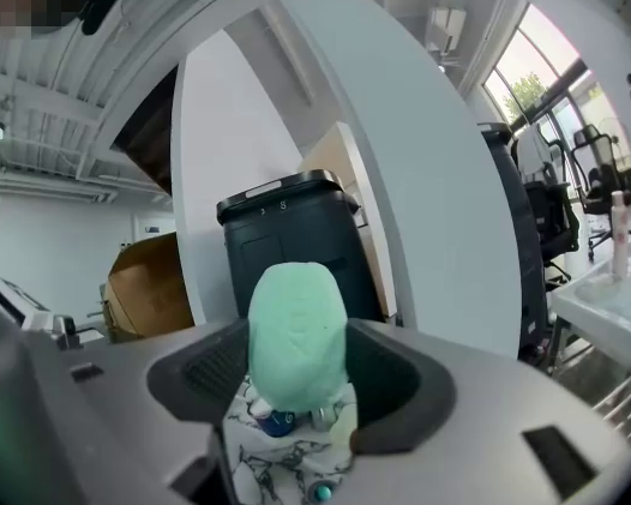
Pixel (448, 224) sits 25.3 centimetres from the camera.
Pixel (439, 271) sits 26.5 centimetres from the camera.
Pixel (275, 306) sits 10.0 centimetres from the camera.
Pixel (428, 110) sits 23.3 centimetres from the camera.
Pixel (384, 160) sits 26.7 centimetres from the camera.
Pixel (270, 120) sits 204.1 centimetres from the camera.
